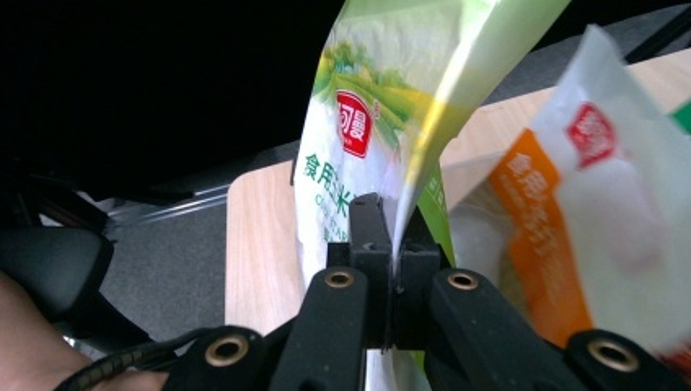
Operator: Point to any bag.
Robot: (x=367, y=123)
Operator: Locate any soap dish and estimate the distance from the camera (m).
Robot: can't see any soap dish
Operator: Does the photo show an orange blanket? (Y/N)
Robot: N
